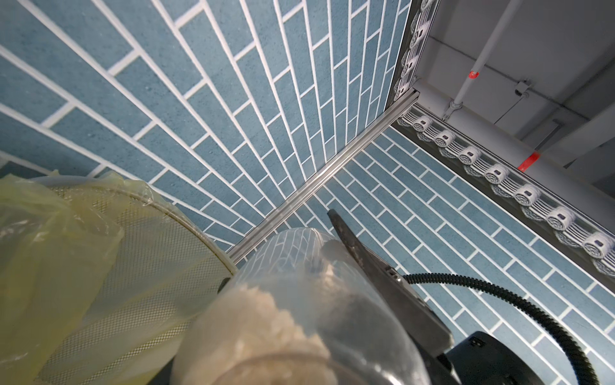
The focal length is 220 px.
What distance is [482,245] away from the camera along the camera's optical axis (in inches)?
21.85

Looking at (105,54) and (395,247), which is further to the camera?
(395,247)

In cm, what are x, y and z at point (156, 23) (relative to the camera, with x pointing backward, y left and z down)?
(-22.2, 14.8, -17.6)

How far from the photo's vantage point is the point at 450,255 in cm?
56.3

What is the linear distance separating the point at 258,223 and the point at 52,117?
0.477m

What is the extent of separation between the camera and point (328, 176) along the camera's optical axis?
2.280 feet

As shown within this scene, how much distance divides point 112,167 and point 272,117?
25.7 centimetres

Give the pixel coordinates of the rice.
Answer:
(263, 317)

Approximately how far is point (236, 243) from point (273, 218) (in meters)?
0.133

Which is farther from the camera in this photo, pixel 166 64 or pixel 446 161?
pixel 446 161

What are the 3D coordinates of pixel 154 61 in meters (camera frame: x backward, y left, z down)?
(-0.241, 0.163, -0.152)

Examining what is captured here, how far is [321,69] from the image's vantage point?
1.354 feet

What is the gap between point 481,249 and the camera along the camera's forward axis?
553 mm

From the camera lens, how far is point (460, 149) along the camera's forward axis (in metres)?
0.648

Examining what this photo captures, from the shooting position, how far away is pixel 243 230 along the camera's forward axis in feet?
2.088

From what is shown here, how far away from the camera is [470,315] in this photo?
0.516 m

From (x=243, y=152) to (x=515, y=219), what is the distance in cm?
69.9

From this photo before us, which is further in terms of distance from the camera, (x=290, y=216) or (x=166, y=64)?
(x=290, y=216)
